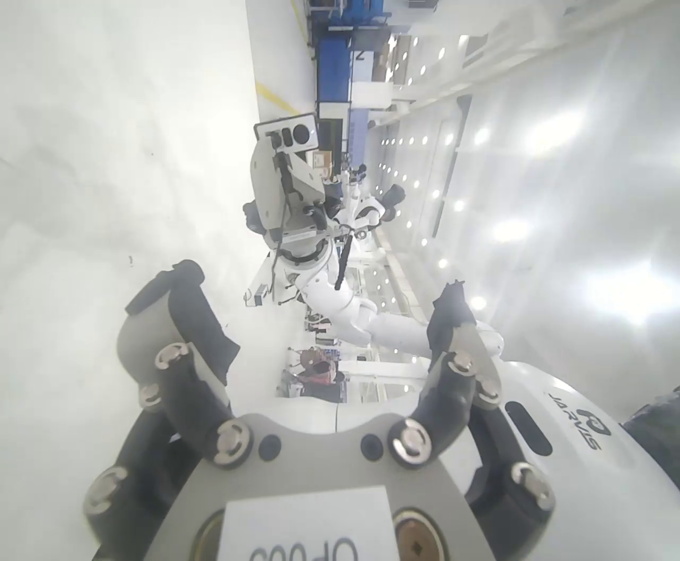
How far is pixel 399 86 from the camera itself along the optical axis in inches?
215.94

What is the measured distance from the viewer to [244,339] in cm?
233.6

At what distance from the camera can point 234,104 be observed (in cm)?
46.2

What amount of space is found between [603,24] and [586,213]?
2487mm

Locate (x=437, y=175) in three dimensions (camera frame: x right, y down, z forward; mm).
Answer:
(2789, -2604, 5983)

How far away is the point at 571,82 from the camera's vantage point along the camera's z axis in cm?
362.3

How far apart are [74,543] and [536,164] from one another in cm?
598.8

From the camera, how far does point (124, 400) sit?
0.239m

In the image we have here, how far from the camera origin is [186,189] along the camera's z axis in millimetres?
327

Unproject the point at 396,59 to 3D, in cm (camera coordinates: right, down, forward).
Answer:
(149.0, -473.6, 511.7)

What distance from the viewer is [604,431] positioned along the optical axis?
299 millimetres

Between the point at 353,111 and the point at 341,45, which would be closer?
the point at 341,45

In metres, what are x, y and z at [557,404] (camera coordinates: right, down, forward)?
(0.318, 0.174, 0.327)

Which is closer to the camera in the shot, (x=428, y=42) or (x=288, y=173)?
(x=288, y=173)

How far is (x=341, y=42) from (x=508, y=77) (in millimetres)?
3176

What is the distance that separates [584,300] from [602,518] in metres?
5.160

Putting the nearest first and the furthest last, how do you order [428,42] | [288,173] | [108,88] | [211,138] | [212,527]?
1. [212,527]
2. [288,173]
3. [108,88]
4. [211,138]
5. [428,42]

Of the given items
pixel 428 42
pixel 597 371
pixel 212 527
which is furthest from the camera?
pixel 428 42

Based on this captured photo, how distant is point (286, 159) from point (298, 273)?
190mm

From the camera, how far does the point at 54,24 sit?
0.569ft

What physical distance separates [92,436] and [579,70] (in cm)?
609.1

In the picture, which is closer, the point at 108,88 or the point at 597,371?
the point at 108,88

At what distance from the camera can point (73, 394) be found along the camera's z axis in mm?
192
